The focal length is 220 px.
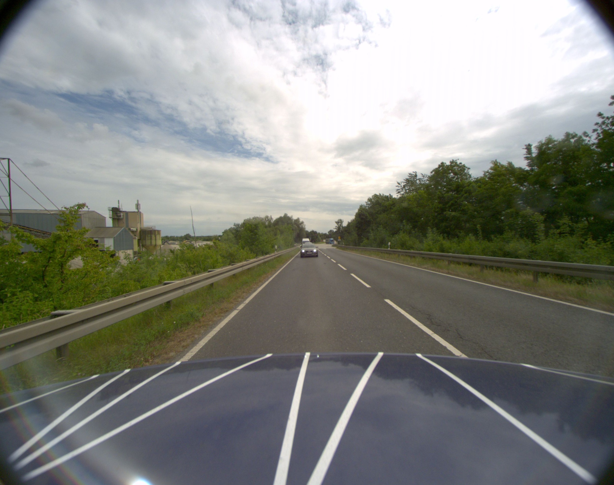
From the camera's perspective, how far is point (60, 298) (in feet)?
16.7

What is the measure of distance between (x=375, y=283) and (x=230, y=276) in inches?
205

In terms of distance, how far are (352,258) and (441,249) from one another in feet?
23.6

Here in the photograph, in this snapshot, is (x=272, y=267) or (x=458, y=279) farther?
(x=272, y=267)

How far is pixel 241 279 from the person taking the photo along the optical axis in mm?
8831

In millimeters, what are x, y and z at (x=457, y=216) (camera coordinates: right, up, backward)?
(13997, 2659, -20190)

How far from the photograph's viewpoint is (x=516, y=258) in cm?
918

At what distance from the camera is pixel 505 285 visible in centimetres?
681

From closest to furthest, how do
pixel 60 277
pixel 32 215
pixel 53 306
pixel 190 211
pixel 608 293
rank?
pixel 53 306 < pixel 60 277 < pixel 608 293 < pixel 190 211 < pixel 32 215

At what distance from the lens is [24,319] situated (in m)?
3.42

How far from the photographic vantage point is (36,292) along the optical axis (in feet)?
13.4

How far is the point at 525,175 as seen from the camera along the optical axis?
1769cm

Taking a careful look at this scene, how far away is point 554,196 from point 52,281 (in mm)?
24542

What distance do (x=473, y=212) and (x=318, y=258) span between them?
47.6 ft

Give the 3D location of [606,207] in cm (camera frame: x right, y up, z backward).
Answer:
(1577, 199, -1139)

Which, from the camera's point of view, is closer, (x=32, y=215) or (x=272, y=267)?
(x=272, y=267)

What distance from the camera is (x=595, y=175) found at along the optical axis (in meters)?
12.1

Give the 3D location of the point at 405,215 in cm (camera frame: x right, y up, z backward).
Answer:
(1369, 413, -3036)

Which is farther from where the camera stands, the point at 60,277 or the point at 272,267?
the point at 272,267

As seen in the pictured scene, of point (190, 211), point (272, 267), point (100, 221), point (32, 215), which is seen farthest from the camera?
point (100, 221)

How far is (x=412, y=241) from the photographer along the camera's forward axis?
63.4 ft

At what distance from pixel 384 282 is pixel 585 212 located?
13.6 m

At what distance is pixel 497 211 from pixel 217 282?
77.3ft
